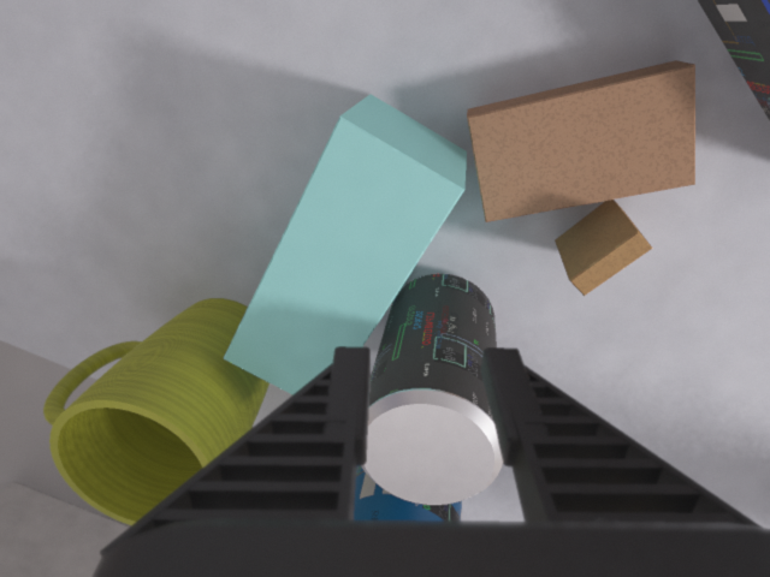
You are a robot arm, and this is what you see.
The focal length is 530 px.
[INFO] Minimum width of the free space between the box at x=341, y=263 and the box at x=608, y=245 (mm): 70
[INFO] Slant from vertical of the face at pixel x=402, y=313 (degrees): 0
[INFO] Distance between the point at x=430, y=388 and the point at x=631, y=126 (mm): 153
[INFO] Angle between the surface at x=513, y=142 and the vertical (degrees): 90
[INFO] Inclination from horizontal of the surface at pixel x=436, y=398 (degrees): 45
